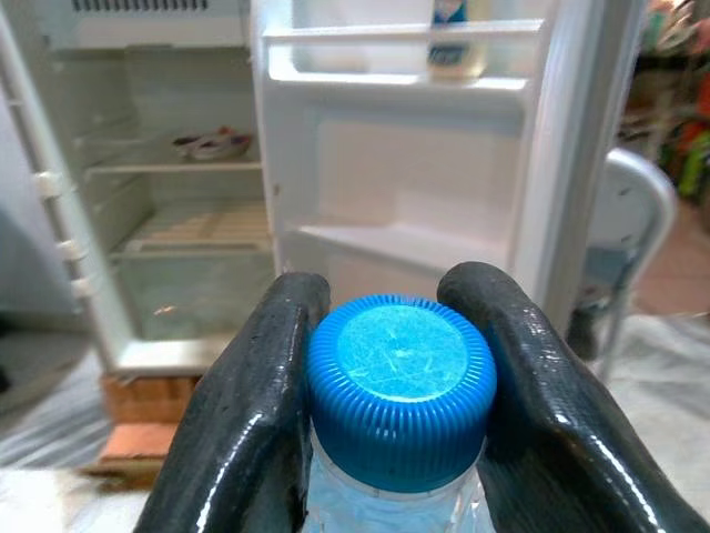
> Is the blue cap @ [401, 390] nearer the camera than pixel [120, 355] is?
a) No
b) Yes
b
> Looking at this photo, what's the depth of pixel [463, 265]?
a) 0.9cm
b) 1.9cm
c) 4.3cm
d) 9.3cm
d
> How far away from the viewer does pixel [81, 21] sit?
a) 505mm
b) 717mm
b
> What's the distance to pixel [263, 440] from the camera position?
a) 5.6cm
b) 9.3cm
a
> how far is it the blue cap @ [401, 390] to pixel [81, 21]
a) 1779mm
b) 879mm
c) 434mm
b
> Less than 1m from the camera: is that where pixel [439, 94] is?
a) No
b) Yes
b
